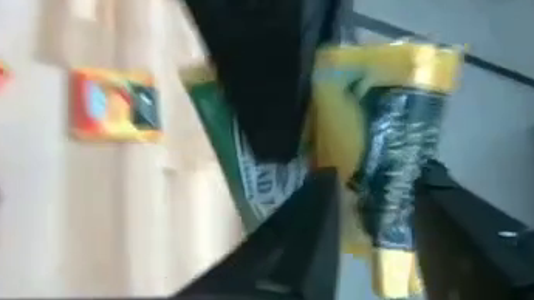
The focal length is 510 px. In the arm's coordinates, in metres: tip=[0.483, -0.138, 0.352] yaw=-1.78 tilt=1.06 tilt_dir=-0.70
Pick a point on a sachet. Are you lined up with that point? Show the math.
Sachet: at (384, 149)
Where the gripper would land if it went straight down: (364, 201)
Offset right in the image ≈ 0.001 m
Offset up in the image ≈ 0.010 m
Image right, in the arm's axes = (cos(yaw), sin(yaw)) = (cos(-1.78), sin(-1.78)) = (-0.208, -0.978)
Image up, in the arm's axes = (-sin(yaw), cos(yaw)) = (0.978, -0.208)
Move = offset right × image right + offset up × image up = 0.001 × (-0.208, -0.978) + 0.010 × (0.978, -0.208) = (0.010, -0.003) m
New position = tip + move = (0.483, -0.138) + (0.010, -0.003) = (0.493, -0.141) m
Distance to move = √(0.010² + (-0.003)²) = 0.010 m
Lined up (within 0.02 m)? 0.010 < 0.02, so yes
